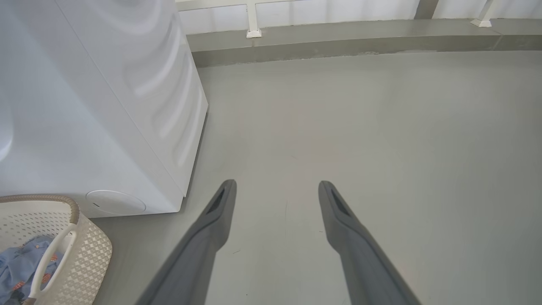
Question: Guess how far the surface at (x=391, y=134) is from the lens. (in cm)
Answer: 54.3

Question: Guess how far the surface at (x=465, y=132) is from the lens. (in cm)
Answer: 52.4

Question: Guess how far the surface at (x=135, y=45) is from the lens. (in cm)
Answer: 31.6

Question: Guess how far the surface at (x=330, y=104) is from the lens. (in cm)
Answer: 64.6

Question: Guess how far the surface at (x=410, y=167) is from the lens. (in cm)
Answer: 46.9

